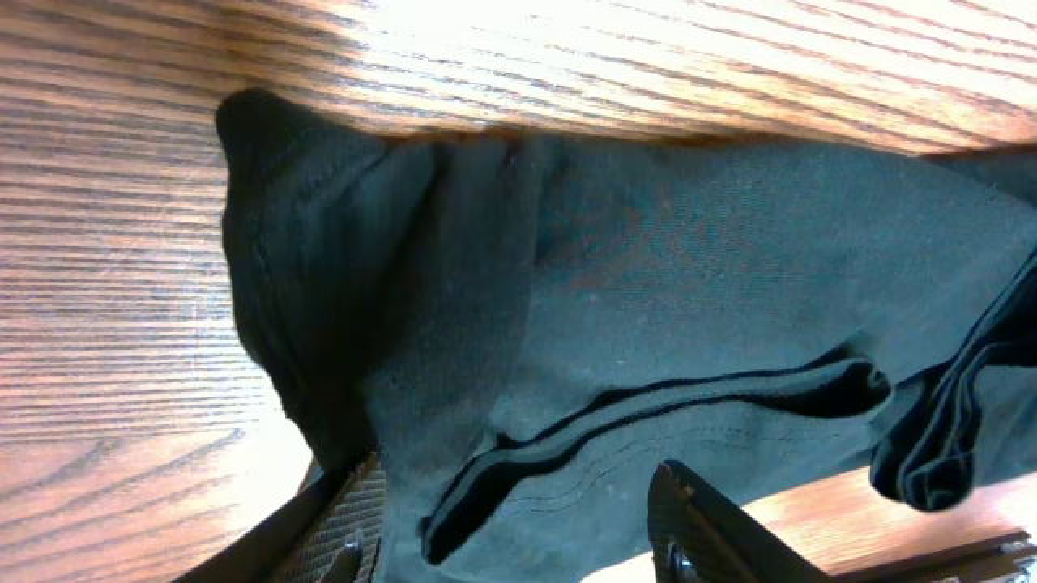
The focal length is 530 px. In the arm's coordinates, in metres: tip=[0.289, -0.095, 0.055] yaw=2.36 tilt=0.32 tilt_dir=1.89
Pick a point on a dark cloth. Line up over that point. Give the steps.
Dark cloth: pixel (559, 310)
Spot straight below the gripper: (474, 355)
Gap right in the picture ≈ 0.024 m
Gap up in the picture ≈ 0.001 m
Picture right, in the arm's axes = (cos(yaw), sin(yaw)) = (cos(2.36), sin(2.36)) = (-0.710, 0.704)
Picture up, in the arm's axes = (-sin(yaw), cos(yaw)) = (-0.704, -0.710)
Move = gap right × picture right + gap up × picture up = 0.024 × (-0.710, 0.704) + 0.001 × (-0.704, -0.710) = (-0.018, 0.016) m
Target = tip + move = (0.289, -0.095) + (-0.018, 0.016) = (0.271, -0.079) m
Length of the move = √((-0.018)² + 0.016²) = 0.024 m
Lined up already (within 0.02 m)? 0.024 ≥ 0.02, so no
